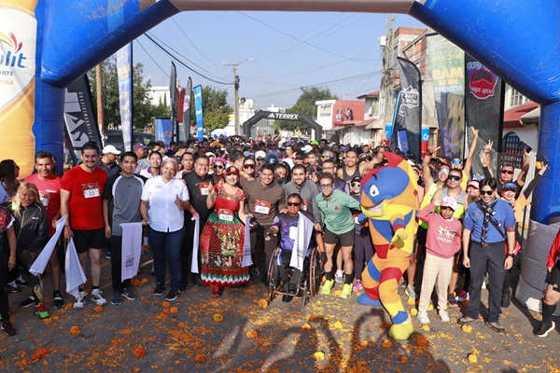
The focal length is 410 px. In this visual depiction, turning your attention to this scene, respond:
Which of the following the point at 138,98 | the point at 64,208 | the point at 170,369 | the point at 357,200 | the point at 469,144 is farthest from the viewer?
the point at 138,98

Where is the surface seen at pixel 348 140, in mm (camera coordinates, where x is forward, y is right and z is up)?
(47312, 7882, 5308)

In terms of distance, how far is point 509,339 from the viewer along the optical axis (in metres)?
4.66

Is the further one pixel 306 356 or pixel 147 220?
pixel 147 220

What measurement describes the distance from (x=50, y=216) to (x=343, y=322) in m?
3.89

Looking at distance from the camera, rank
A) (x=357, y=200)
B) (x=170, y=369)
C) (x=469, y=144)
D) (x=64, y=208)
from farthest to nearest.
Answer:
1. (x=469, y=144)
2. (x=357, y=200)
3. (x=64, y=208)
4. (x=170, y=369)

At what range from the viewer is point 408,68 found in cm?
1123

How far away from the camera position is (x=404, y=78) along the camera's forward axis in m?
11.3

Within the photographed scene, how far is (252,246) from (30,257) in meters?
2.81

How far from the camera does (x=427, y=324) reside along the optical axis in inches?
195

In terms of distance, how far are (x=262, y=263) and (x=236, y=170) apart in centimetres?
163

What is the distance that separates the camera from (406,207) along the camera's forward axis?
14.9 ft

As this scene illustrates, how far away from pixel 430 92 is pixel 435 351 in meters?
21.3

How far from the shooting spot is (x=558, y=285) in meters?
4.52

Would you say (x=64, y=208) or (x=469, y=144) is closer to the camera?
(x=64, y=208)

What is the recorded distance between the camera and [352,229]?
574cm

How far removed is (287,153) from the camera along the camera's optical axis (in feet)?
37.6

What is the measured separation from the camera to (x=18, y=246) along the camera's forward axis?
462cm

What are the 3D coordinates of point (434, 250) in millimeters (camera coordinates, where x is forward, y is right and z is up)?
(4938, 1852, -767)

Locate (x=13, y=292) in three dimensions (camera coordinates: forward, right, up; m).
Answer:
(5.48, -3.54, -1.41)

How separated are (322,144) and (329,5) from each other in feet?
39.3

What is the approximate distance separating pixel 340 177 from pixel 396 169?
2.58 m

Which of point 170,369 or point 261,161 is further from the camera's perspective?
point 261,161
